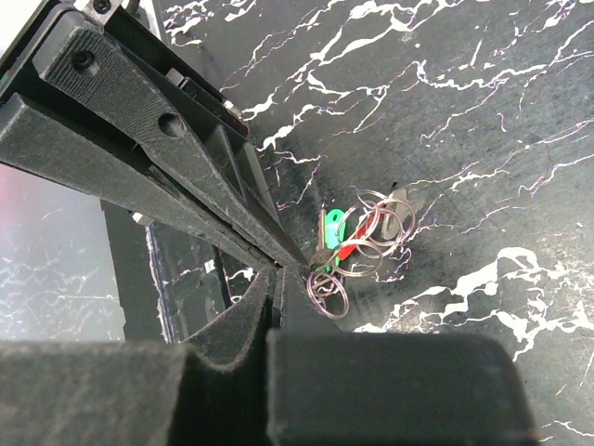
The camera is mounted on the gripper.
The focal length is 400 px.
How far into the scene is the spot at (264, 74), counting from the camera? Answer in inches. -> around 13.7 inches
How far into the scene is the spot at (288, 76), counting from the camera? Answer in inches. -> around 13.2 inches
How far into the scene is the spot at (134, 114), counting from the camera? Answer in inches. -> around 5.5 inches
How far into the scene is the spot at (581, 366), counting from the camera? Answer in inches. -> around 8.4 inches
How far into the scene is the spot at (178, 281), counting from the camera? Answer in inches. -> around 14.2 inches
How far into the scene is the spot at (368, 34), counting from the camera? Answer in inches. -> around 12.1 inches
